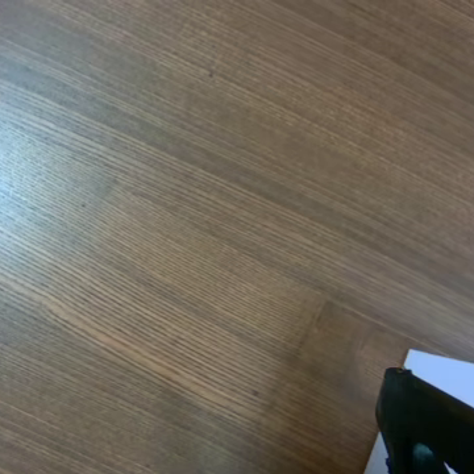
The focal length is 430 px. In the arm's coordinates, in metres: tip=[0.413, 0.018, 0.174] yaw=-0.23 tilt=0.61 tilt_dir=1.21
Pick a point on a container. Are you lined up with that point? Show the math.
Container: at (470, 382)
Where the gripper would land if it went straight down: (148, 331)
Offset right in the picture ≈ 0.175 m
Offset up in the picture ≈ -0.023 m
Picture right, in the arm's axes = (cos(yaw), sin(yaw)) = (cos(-0.23), sin(-0.23)) = (0.974, -0.228)
Picture up, in the arm's axes = (-sin(yaw), cos(yaw)) = (0.228, 0.974)
Move = offset right * picture right + offset up * picture up = 0.175 * (0.974, -0.228) + (-0.023) * (0.228, 0.974) = (0.165, -0.062) m
Target = tip + move = (0.413, 0.018) + (0.165, -0.062) = (0.578, -0.044) m
Length of the move = sqrt(0.165^2 + (-0.062)^2) = 0.176 m
Lined up (within 0.02 m)? 0.176 >= 0.02, so no
